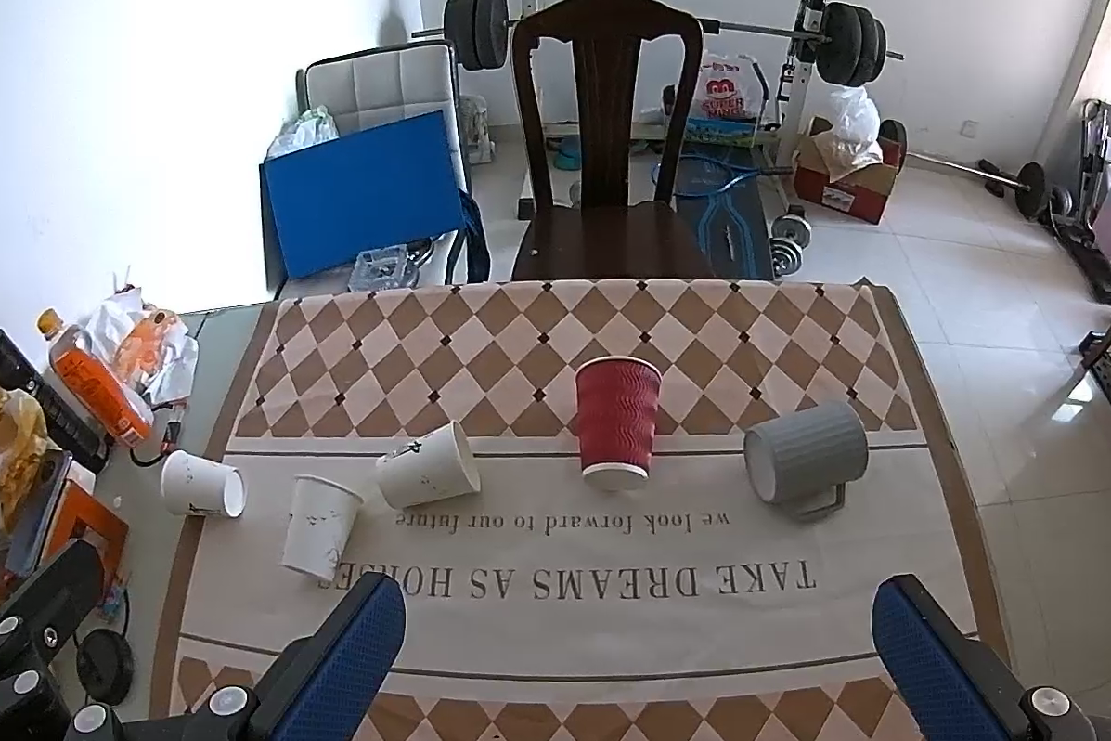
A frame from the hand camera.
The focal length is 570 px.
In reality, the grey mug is 12 centimeters wide.
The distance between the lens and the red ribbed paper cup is 54 centimeters.
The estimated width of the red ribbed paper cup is 8 centimeters.
